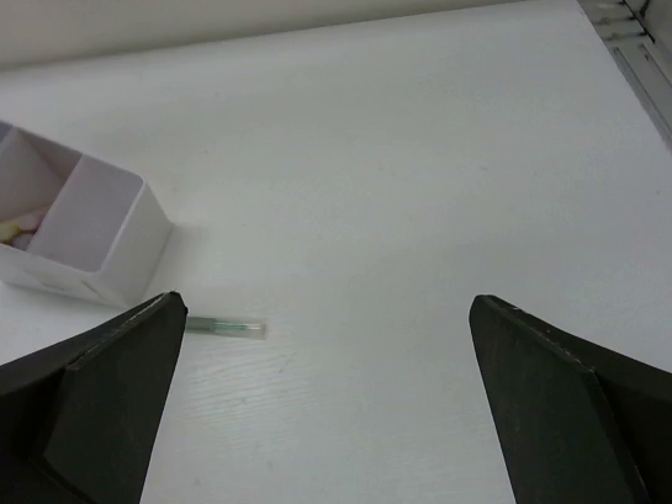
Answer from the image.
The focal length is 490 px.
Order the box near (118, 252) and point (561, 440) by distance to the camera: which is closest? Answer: point (561, 440)
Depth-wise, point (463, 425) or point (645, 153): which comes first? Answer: point (463, 425)
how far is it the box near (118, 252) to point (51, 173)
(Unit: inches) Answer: 4.5 inches
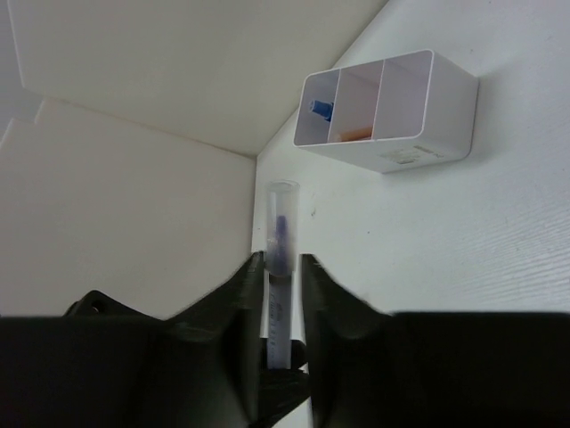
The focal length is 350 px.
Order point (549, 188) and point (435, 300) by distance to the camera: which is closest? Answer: point (549, 188)
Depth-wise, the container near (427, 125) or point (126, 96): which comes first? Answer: the container near (427, 125)
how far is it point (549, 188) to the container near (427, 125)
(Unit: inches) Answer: 4.4 inches
